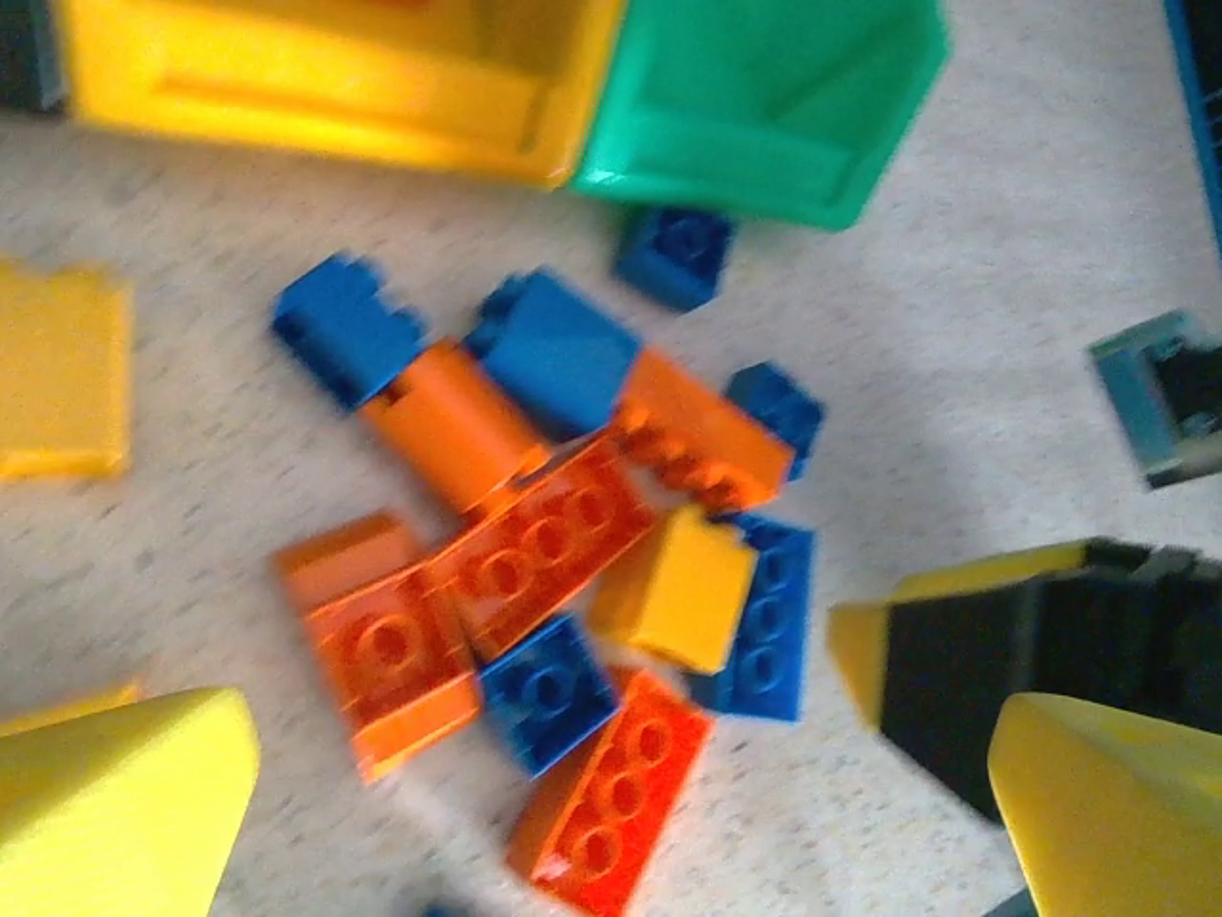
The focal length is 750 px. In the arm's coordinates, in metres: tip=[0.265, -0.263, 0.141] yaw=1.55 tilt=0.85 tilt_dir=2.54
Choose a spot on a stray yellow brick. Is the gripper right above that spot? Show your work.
Stray yellow brick: pixel (58, 373)
Going straight down, the gripper lands at: (393, 673)
Gap right in the image ≈ -0.075 m
Gap up in the image ≈ 0.060 m
Image right, in the arm's axes = (cos(yaw), sin(yaw)) = (cos(1.55), sin(1.55)) = (0.021, 1.000)
Image up, in the arm's axes = (-sin(yaw), cos(yaw)) = (-1.000, 0.021)
Move = gap right * image right + gap up * image up = -0.075 * (0.021, 1.000) + 0.060 * (-1.000, 0.021) = (-0.062, -0.074) m
Target = tip + move = (0.265, -0.263) + (-0.062, -0.074) = (0.203, -0.337) m
Distance to move = sqrt((-0.062)^2 + (-0.074)^2) = 0.097 m
Lined up (within 0.02 m)? 0.097 >= 0.02, so no
